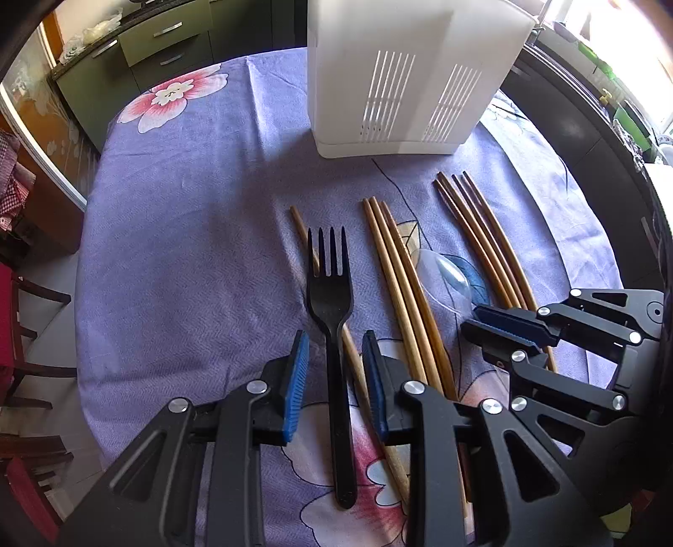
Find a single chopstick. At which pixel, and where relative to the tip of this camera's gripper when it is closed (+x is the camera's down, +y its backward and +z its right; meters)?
(301,227), offset (-0.066, -0.034, -0.021)

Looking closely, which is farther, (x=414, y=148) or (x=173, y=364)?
(x=414, y=148)

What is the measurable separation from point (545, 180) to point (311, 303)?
30.3 cm

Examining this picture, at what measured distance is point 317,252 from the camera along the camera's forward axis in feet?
0.524

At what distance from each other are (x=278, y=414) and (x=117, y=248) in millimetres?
186

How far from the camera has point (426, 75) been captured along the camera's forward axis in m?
0.118

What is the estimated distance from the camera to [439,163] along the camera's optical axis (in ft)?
0.653

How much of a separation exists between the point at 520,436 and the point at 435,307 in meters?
0.110

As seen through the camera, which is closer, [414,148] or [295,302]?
[295,302]

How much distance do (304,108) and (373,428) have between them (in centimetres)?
26.7

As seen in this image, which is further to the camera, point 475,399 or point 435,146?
point 435,146

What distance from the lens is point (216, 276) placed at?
0.496ft

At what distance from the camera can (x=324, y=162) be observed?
0.612ft

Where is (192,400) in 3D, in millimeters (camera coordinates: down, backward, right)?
(74, -124, -84)

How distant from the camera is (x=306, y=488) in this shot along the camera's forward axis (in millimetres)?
112

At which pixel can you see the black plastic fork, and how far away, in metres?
(330, 303), 0.142 metres

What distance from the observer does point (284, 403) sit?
0.232 ft

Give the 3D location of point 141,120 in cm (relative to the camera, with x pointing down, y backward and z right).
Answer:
(-18.9, -20.5, -23.5)

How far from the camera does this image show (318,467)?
11.7cm
